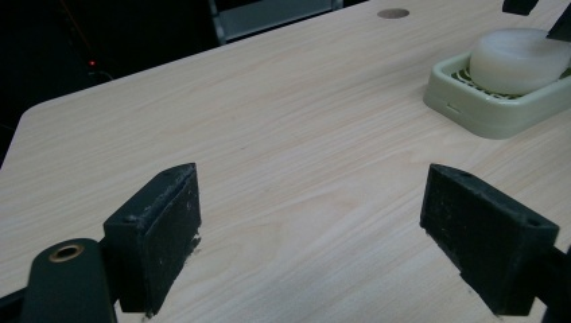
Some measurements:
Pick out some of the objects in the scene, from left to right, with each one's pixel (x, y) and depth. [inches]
green soap dish: [451, 92], 10.0 in
white soap bar: [515, 61], 9.1 in

